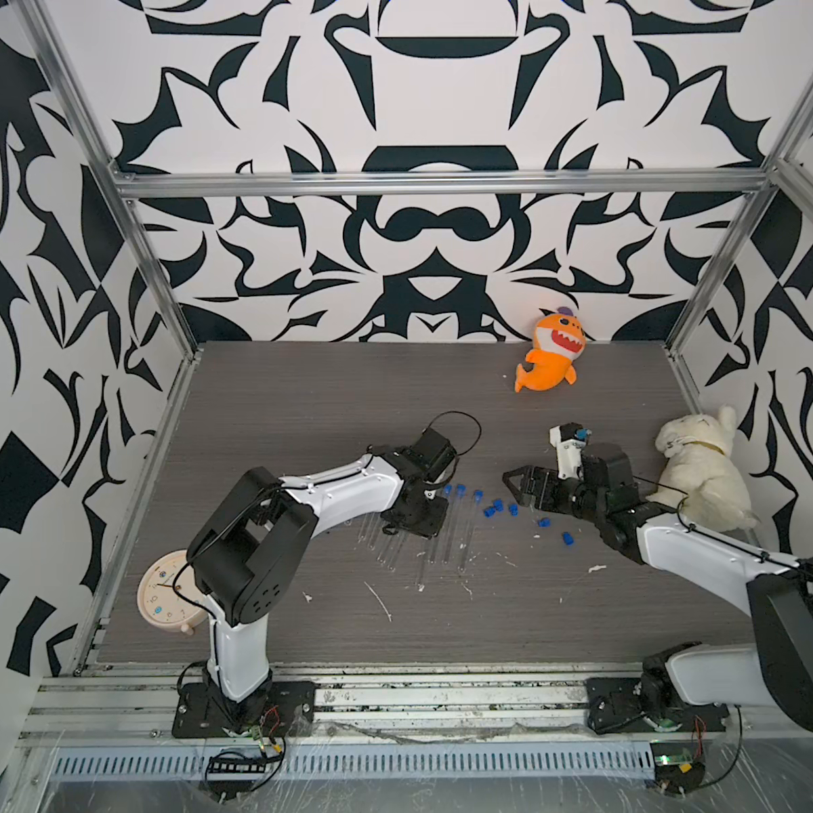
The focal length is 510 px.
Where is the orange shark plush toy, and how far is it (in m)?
(558, 339), 1.142 m
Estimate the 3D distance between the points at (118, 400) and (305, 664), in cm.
61.1
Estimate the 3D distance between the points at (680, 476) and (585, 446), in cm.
26.0
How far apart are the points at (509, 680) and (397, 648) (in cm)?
17.8
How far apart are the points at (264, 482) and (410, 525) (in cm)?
36.3
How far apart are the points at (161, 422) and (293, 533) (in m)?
0.82
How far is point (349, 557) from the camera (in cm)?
90.2
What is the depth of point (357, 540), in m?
0.92
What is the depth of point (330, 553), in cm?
91.8
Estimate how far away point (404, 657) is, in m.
0.80
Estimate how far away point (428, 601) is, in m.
0.86
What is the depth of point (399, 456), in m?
0.71
